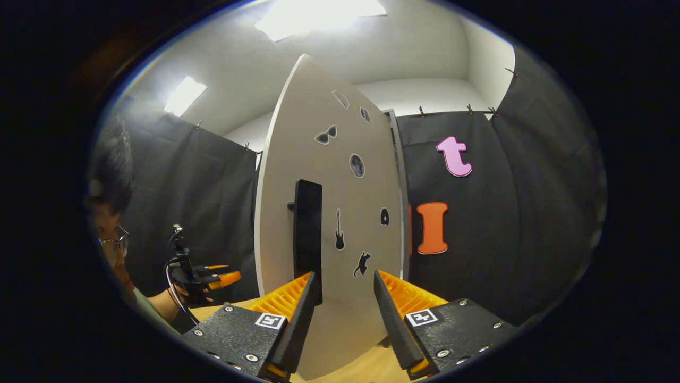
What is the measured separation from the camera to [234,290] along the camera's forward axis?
2.394ft

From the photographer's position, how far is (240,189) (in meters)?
0.98

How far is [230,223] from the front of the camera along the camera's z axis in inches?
36.04

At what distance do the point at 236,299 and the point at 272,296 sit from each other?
1.05 m

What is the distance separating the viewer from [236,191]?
38.63 inches

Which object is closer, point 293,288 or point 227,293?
point 293,288

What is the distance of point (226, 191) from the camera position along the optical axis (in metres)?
0.98

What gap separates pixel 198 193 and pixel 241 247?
521 millimetres

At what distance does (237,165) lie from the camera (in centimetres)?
105.2

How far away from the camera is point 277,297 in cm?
9.4

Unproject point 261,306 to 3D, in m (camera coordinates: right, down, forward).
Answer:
(-0.052, 0.081, 0.080)

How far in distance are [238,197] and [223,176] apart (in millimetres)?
249

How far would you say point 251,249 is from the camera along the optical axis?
2.912ft

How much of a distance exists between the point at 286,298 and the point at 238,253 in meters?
1.02

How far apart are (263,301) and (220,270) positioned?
1.04 meters

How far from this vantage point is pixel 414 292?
9.3 centimetres

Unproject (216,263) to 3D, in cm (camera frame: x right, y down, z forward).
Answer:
(-75.3, 46.0, 75.0)

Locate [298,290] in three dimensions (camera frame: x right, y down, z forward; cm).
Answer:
(-3.4, 8.4, 11.2)

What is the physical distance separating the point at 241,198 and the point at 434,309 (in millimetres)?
1140
